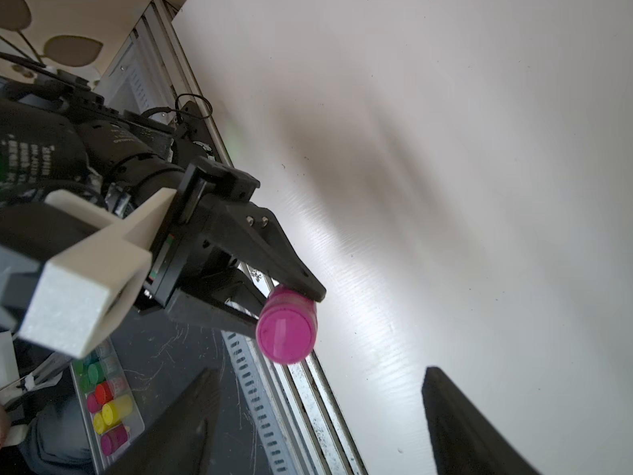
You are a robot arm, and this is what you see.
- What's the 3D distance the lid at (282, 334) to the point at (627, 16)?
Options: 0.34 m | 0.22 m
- 0.34 m
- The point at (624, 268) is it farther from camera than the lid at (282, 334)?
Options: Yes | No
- Yes
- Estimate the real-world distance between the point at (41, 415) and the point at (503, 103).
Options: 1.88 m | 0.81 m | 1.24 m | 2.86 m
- 1.24 m
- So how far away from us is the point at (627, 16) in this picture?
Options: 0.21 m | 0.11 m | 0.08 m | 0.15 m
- 0.21 m
